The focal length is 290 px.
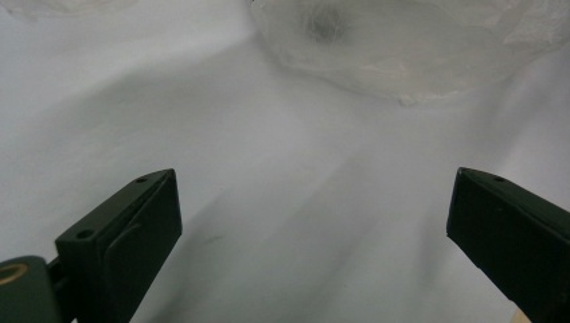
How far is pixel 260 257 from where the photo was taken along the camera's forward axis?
0.113m

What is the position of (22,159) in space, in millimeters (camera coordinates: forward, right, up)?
(115, -104, 1)

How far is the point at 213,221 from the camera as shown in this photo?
0.116 metres

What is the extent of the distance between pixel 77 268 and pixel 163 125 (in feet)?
0.279

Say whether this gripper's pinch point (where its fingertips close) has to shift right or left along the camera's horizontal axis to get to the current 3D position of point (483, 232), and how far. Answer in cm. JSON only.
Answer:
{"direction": "right", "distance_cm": 4.2}

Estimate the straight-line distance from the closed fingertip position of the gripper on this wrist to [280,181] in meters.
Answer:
0.020

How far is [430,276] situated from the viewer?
4.78 inches

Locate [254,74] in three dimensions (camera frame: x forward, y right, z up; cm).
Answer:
(15.3, -1.6, 4.6)

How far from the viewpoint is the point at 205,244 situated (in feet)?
0.367

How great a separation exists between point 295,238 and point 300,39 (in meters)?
0.114

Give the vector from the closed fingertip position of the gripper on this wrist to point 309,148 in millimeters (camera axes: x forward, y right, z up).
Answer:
(25, 2, 14)

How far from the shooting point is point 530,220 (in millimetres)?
63

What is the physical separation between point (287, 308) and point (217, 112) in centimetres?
9.0

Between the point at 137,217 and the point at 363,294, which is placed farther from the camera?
the point at 363,294

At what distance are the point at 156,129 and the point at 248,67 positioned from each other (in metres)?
0.057

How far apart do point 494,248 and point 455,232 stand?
0.013m

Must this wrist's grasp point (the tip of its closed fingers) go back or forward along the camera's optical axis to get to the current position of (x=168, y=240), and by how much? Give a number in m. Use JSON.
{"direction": "back", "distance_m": 0.029}

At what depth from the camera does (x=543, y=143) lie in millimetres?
167

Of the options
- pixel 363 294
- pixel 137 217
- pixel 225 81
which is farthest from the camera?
pixel 225 81

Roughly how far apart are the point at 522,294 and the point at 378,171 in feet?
0.261

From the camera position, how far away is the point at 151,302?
101mm

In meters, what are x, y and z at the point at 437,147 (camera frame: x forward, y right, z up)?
(0.151, 0.079, 0.008)

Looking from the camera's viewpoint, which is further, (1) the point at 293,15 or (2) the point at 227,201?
(1) the point at 293,15

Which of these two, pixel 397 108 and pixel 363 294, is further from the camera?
pixel 397 108

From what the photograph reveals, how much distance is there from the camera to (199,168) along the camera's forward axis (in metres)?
0.126

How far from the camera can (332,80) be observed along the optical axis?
16.0cm

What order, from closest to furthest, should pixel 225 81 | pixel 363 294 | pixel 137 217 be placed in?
pixel 137 217 < pixel 363 294 < pixel 225 81
